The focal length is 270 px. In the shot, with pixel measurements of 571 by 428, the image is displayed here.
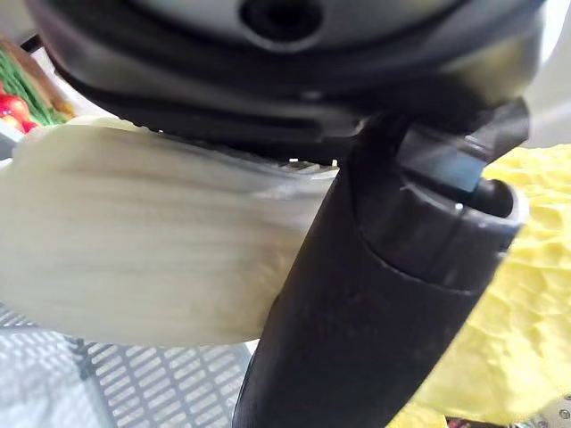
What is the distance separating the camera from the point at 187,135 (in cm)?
7.0

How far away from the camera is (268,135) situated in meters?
0.063

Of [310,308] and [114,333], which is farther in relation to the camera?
[114,333]

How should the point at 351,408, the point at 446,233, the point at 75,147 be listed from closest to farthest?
the point at 446,233 → the point at 351,408 → the point at 75,147

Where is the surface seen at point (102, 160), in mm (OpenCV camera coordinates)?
(-62, -22, 86)

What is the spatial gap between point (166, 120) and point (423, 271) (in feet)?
0.213

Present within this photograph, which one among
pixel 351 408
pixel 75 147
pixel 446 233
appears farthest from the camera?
pixel 75 147

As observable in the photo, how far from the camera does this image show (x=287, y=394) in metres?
0.069

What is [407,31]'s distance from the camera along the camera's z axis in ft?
0.183

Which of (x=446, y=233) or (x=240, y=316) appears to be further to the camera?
(x=240, y=316)

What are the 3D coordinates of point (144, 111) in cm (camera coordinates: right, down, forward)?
(-3.6, -2.8, 6.3)

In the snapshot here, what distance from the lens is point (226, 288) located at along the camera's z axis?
0.280 ft

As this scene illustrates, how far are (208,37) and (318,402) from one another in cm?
8.1

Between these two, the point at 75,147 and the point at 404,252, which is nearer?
the point at 404,252

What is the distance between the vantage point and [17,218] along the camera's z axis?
0.091m

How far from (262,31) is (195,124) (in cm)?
2.8

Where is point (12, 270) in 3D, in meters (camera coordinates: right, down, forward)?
(-0.085, 0.012, 0.079)

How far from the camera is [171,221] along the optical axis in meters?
0.082

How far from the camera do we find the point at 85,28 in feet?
0.136

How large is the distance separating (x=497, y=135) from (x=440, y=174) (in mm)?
14

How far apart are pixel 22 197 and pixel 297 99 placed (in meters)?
0.104

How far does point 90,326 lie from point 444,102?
0.112 m

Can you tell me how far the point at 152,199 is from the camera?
8.2 cm
